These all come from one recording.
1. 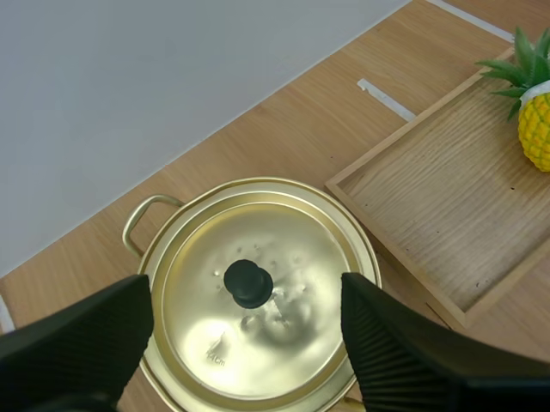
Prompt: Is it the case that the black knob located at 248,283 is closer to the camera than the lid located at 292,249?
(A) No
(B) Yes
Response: B

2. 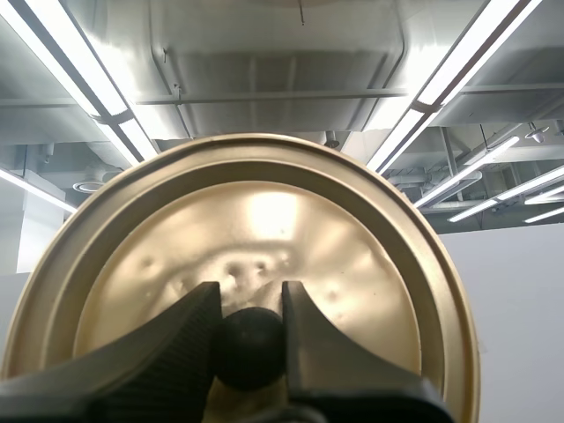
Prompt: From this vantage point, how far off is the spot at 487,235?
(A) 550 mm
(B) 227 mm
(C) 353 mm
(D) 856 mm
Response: A

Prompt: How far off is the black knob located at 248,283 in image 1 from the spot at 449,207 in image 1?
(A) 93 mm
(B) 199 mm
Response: B

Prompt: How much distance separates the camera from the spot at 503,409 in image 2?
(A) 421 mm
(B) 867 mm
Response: A

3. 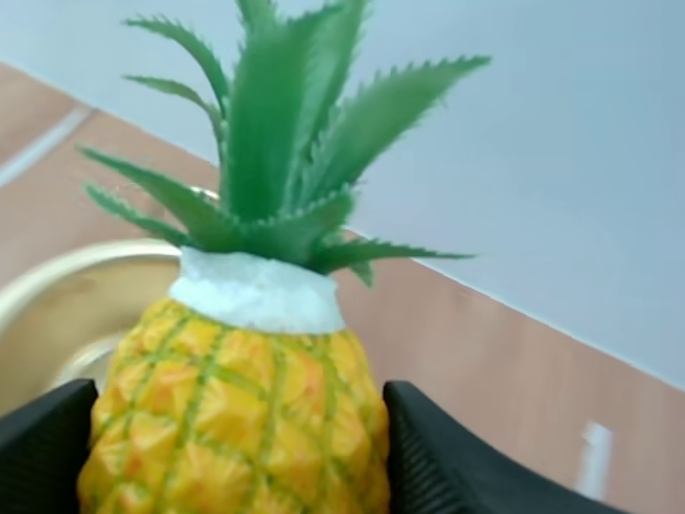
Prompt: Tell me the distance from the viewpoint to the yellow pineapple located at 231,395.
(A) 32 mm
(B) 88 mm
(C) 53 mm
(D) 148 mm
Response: B

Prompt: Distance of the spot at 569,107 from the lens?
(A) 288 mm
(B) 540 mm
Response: A

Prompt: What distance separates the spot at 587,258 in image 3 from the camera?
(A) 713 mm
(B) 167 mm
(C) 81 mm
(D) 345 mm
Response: D

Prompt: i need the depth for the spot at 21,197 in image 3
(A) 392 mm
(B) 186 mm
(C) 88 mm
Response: A

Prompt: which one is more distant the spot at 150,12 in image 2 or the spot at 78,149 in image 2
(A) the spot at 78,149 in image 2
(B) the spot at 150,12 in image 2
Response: A

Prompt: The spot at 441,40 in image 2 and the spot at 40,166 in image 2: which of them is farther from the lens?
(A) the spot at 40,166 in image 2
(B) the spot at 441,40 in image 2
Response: A

